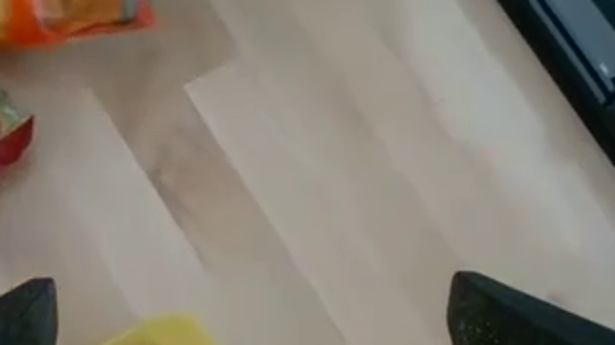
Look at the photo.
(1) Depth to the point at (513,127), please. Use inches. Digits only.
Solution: 17.7
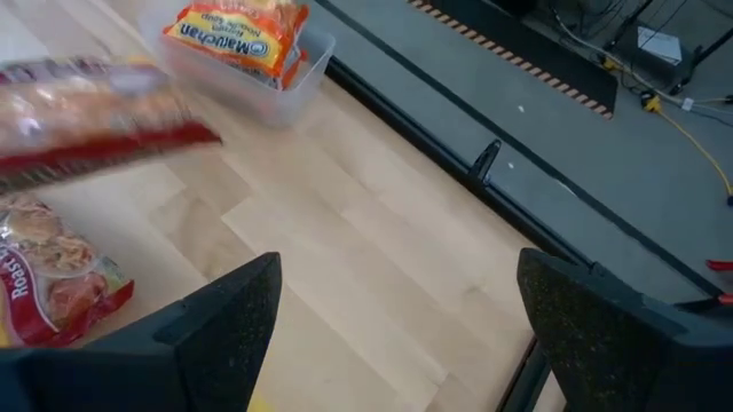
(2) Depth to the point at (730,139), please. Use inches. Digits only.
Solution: 93.5
